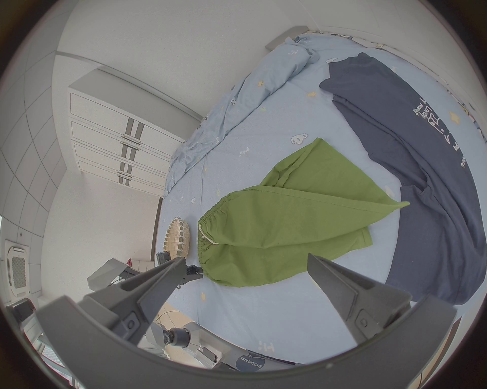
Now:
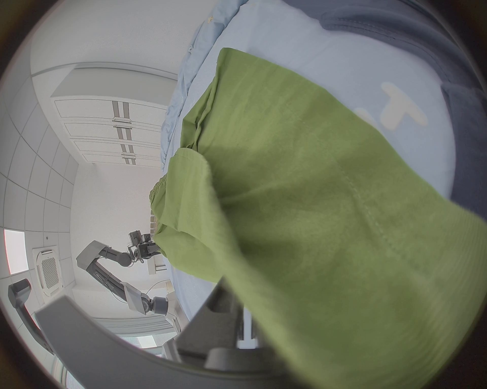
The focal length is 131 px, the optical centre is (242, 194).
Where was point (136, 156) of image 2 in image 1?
[131, 178]
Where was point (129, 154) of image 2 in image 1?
[126, 174]
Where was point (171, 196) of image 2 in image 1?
[258, 224]
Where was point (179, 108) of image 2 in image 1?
[210, 147]
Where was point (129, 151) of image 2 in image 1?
[127, 170]
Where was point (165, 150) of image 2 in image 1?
[176, 179]
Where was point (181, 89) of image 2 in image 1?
[219, 132]
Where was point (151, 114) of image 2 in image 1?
[162, 141]
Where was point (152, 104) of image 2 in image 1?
[167, 132]
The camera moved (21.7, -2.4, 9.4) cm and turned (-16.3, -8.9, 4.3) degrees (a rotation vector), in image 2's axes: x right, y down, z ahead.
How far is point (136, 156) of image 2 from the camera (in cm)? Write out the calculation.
In image 1: (131, 178)
Lens distortion: too large to triangulate
Depth ≈ 174.8 cm
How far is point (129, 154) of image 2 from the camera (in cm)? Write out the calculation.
In image 1: (126, 174)
Lens distortion: too large to triangulate
Depth ≈ 163.4 cm
